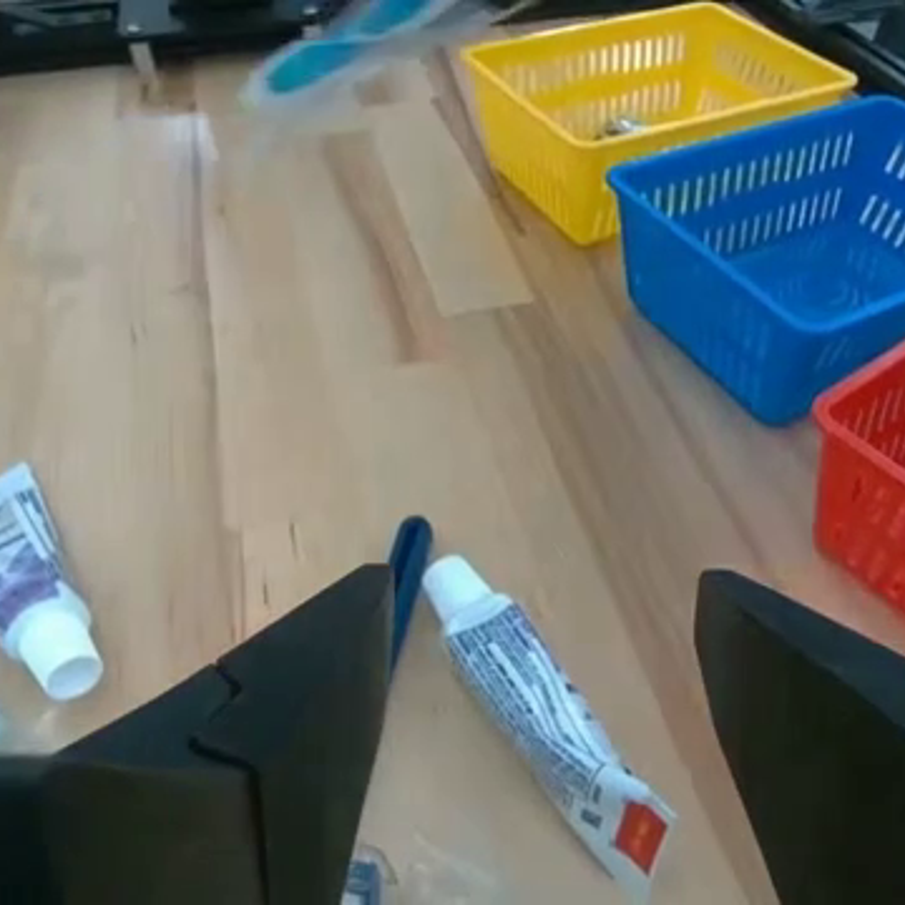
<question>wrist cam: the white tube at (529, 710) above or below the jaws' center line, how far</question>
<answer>down 7.1 cm</answer>
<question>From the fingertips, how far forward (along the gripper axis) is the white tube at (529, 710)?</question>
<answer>roughly 6.9 cm</answer>
